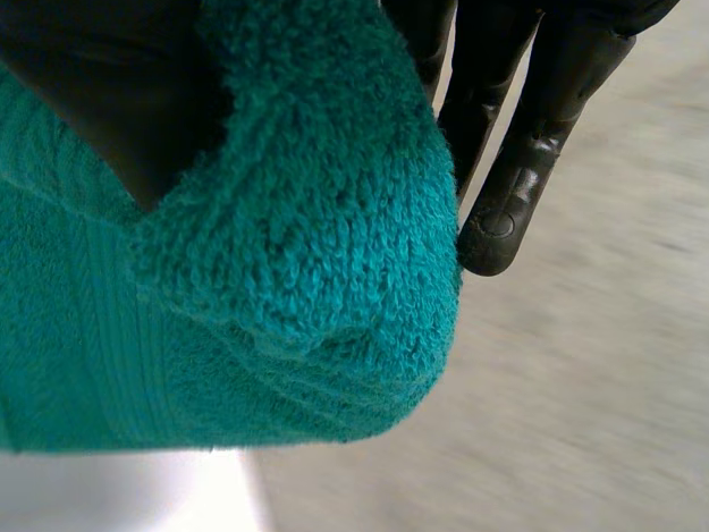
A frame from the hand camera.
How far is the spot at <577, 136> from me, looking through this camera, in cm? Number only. 56.7
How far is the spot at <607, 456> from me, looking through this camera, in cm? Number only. 48.4
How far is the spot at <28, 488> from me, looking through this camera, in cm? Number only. 28.3
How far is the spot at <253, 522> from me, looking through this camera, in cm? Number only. 53.4
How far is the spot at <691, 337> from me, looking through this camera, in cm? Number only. 49.3
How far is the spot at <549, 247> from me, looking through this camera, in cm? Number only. 54.4
